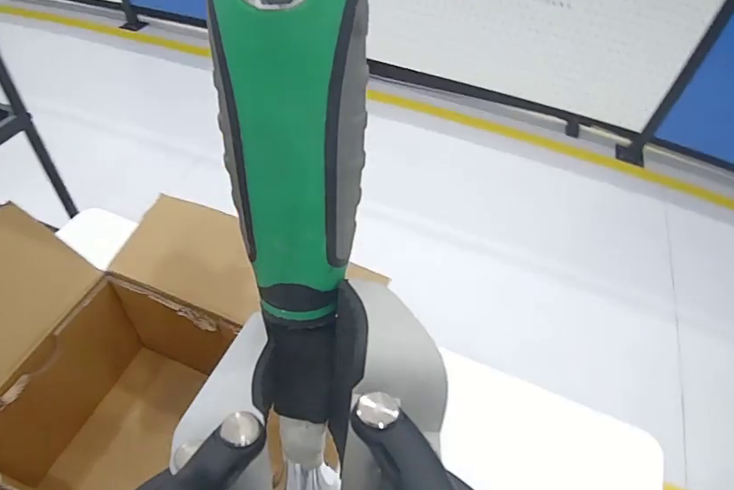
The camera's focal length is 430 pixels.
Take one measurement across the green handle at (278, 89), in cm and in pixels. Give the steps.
True size ≈ 2.6 cm
Endpoints: (218, 92), (365, 86)
Apparent size = √((365 - 218)² + (92 - 86)²) = 147 px
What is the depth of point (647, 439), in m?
0.562
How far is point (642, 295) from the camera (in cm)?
155.8
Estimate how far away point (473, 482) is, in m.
0.523
